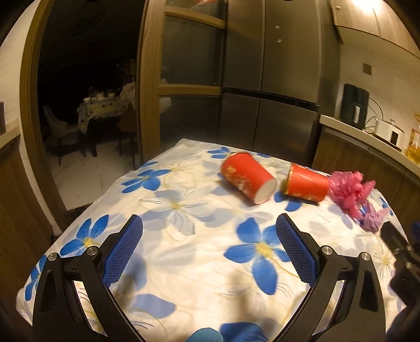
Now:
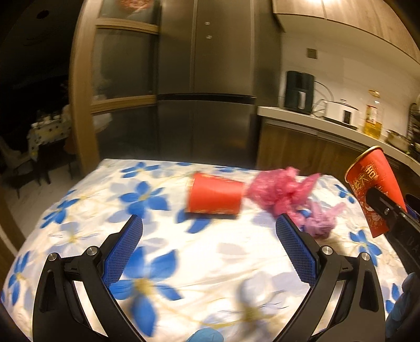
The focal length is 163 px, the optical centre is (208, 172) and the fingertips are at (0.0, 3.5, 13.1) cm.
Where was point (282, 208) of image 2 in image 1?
[350, 202]
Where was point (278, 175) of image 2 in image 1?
[348, 176]
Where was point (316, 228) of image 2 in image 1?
[372, 221]
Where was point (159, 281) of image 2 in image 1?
[275, 246]
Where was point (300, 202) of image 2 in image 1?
[361, 200]
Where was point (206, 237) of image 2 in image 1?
[300, 216]
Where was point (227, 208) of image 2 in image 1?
[315, 195]
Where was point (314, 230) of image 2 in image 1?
[369, 223]
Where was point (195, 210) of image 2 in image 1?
[292, 193]
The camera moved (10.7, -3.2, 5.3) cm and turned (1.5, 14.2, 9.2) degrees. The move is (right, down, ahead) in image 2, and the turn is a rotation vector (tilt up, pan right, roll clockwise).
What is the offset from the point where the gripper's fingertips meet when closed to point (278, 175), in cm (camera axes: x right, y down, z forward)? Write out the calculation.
Match in image 1: (348, 176)
Lens distortion: too large to triangulate
Depth by eye ~ 25.7 cm
Right of the camera ~ 11.7 cm
Down from the camera ~ 0.6 cm
From the fingertips = (right, down, depth) - fingertips = (11.7, 0.6, 25.7) - (0.0, 3.5, 13.1) = (11.7, -2.9, 12.6) cm
Between the fingers? no
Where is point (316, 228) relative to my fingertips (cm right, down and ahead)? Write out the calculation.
Match in image 1: (372, 221)
Lens distortion: too large to triangulate
Depth by eye ~ 19.4 cm
Right of the camera ~ 16.2 cm
Down from the camera ~ 8.4 cm
From the fingertips = (right, down, depth) - fingertips = (16.2, 8.4, 19.4) - (0.0, 3.5, 13.1) = (16.2, 4.9, 6.3) cm
Between the fingers? no
